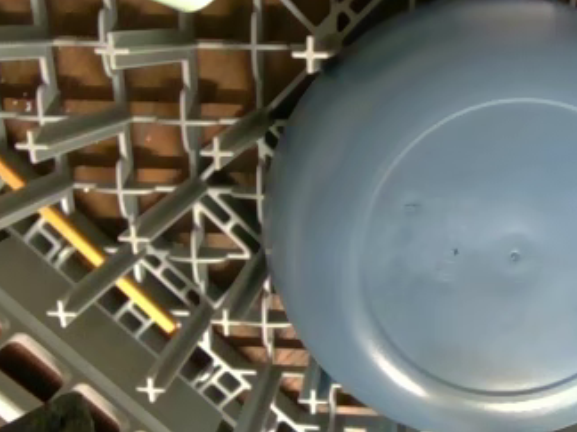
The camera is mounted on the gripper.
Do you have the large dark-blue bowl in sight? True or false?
True.
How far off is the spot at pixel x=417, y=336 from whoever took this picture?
8.8 inches.
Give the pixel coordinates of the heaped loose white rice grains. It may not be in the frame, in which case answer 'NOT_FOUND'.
NOT_FOUND
